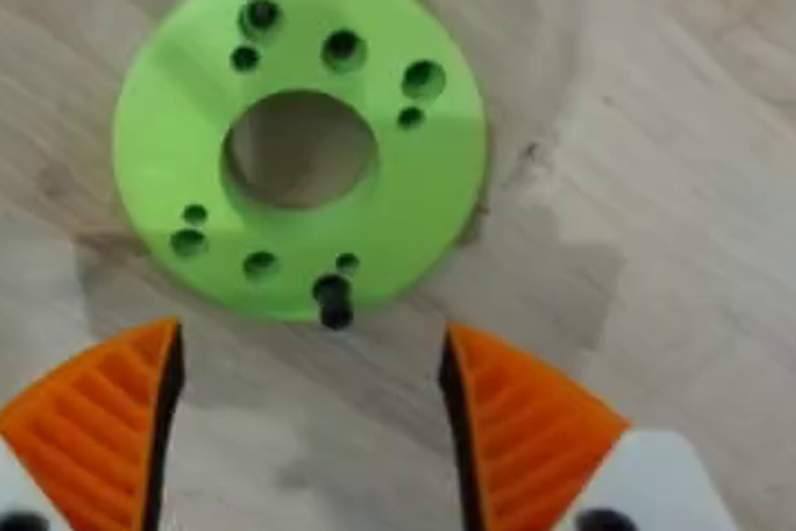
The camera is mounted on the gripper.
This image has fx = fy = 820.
<question>Checking: how far is the green round disc @ (299,25) from my camera right now?</question>
<answer>Roughly 17.3 centimetres from the viewpoint.</answer>
<question>Do you know how wide the green round disc @ (299,25) is?</question>
<answer>Around 8.4 centimetres, I'd say.</answer>
